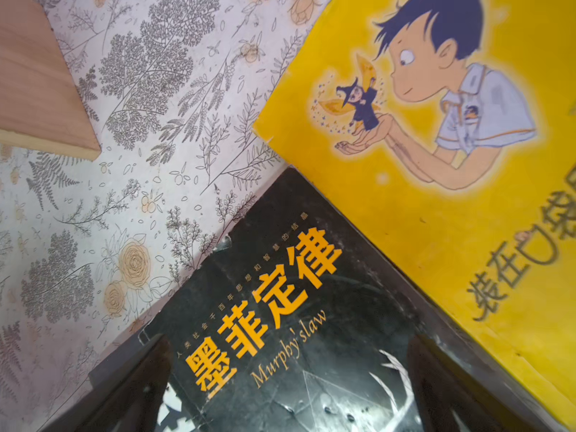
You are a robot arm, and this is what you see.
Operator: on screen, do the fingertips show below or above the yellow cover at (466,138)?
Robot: The fingertips appear below the yellow cover at (466,138) in the picture.
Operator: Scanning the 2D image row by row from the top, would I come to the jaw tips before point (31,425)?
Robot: Yes.
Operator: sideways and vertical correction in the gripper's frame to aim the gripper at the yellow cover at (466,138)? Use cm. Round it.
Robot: You'd move 9 centimetres right and 6 centimetres up.
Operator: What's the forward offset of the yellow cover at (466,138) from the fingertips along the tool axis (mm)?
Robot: The yellow cover at (466,138) is 62 millimetres ahead.
